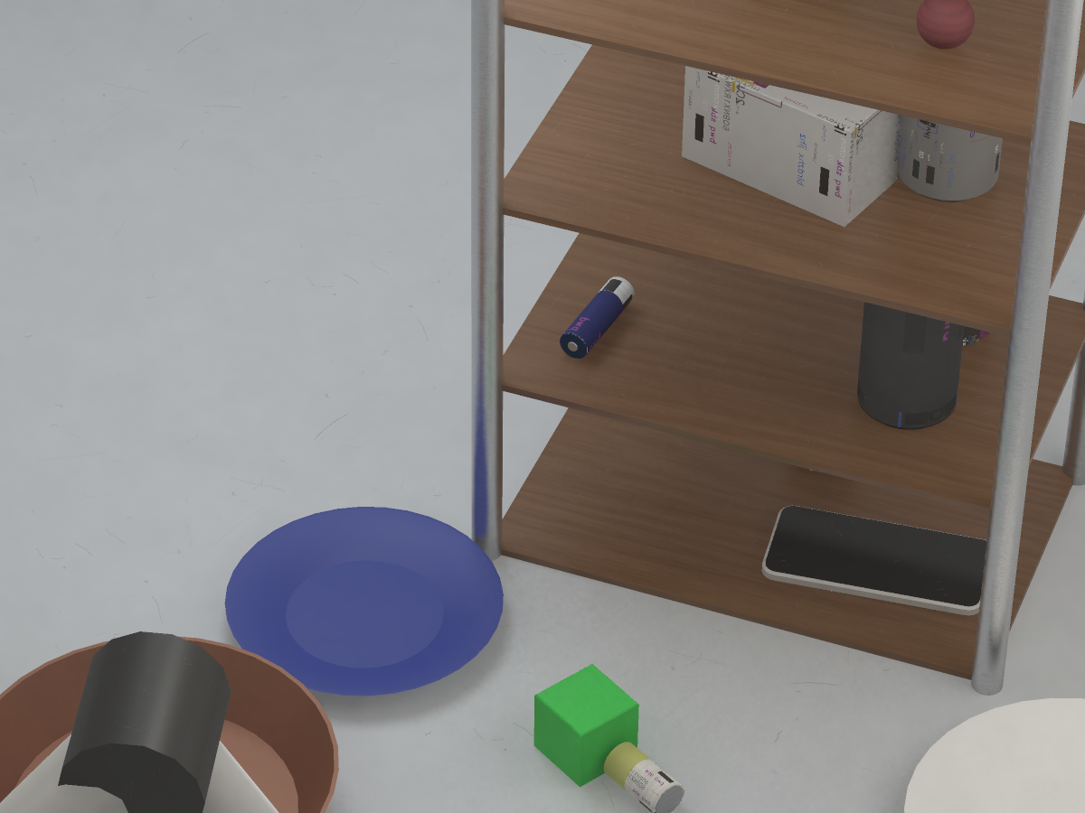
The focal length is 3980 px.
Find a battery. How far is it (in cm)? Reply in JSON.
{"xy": [597, 317], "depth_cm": 267.8}
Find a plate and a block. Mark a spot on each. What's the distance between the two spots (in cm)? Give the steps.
Plate: at (365, 600), depth ~ 271.0 cm
Block: at (583, 723), depth ~ 255.9 cm
Gap across the image ~ 16.3 cm
Depth gap = 271.0 - 255.9 = 15.1 cm
Total distance = sqrt(gap across the image**2 + depth gap**2) = sqrt(16.3**2 + 15.1**2) = 22.2 cm
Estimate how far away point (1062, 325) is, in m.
2.708
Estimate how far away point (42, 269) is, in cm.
299.1
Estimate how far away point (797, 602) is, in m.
2.710
